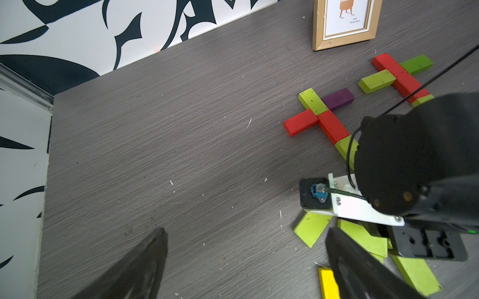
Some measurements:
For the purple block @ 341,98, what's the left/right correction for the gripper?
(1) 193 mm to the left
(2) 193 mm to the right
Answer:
(2)
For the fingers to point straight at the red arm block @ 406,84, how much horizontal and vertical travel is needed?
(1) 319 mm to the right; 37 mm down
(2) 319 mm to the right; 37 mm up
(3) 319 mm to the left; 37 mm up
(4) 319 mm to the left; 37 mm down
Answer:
(2)
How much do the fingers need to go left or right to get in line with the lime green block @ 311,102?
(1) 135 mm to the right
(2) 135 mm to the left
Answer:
(1)
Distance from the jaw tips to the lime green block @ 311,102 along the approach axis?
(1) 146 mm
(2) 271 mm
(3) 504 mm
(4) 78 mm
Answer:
(2)
